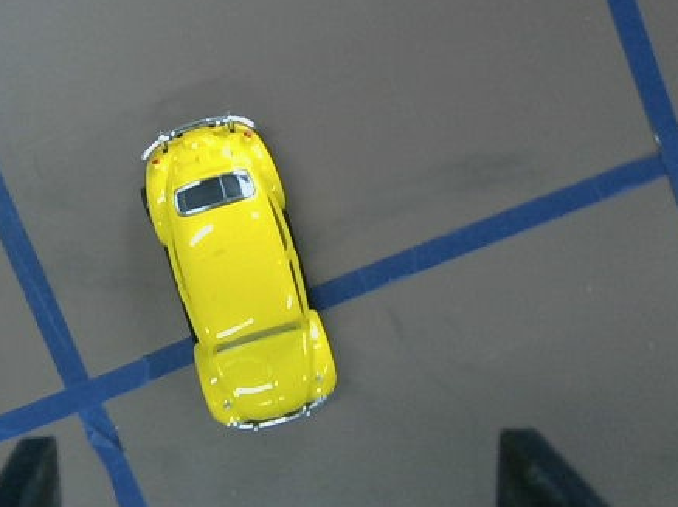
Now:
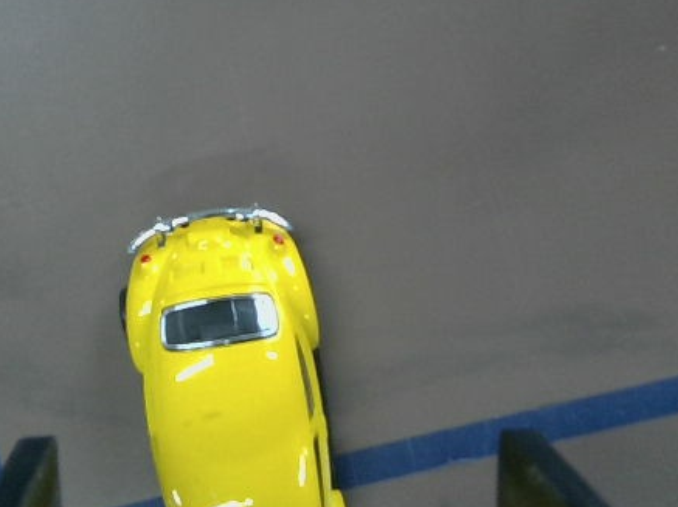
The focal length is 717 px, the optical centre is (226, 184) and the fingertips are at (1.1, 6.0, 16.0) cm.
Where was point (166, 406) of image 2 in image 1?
[186, 256]
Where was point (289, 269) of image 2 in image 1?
[257, 153]
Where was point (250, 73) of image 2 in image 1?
[210, 20]
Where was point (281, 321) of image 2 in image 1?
[256, 187]
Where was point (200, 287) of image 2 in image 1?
[198, 172]
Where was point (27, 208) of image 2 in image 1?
[63, 142]
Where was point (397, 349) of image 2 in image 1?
[342, 206]
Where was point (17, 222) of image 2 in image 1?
[57, 153]
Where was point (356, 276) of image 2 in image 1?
[306, 157]
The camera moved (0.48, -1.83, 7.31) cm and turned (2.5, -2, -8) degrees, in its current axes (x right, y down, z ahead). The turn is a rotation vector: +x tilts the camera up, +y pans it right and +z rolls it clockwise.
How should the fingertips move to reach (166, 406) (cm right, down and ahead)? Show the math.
In image 1: (186, 256)
Lens distortion: small
Without the rotation = (186, 256) rotated by (-2.5, 2, 8) degrees = (199, 283)
Disparity in y = 283 − 406 = -123 px
Pixels from centre = 283 − 184 = 99 px
Depth = (focal length × move down − pixels from centre × move ahead) / disparity = (717 × (-1.83) − 99 × 7.31) / (-123) = (-1312.11 − 723.69) / (-123) = -2035.8 / (-123) = 16.6 cm
Right of the camera = (x − centre x) × depth / focal length = (166 − 226) × 16.6 / 717 = -1.4 cm
Down from the camera = (y − centre y) × depth / focal length = (406 − 184) × 16.6 / 717 = 5.1 cm
From the fingertips = (right, down, depth) − fingertips = (-1.4, 5.1, 16.6) − (1.1, 6.0, 16.0) = (-2.5, -0.9, 0.6) cm
Between the fingers? maybe
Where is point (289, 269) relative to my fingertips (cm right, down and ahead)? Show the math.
In image 1: (257, 153)
Lens distortion: small
Without the rotation = (257, 153) rotated by (-2.5, 2, 8) degrees = (284, 191)
Disparity in y = 191 − 269 = -78 px
Pixels from centre = 191 − 184 = 7 px
Depth = (focal length × move down − pixels from centre × move ahead) / disparity = (717 × (-1.83) − 7 × 7.31) / (-78) = (-1312.11 − 51.17) / (-78) = -1363.28 / (-78) = 17.5 cm
Right of the camera = (x − centre x) × depth / focal length = (289 − 226) × 17.5 / 717 = 1.5 cm
Down from the camera = (y − centre y) × depth / focal length = (269 − 184) × 17.5 / 717 = 2.1 cm
From the fingertips = (right, down, depth) − fingertips = (1.5, 2.1, 17.5) − (1.1, 6.0, 16.0) = (0.4, -3.9, 1.5) cm
Between the fingers? no
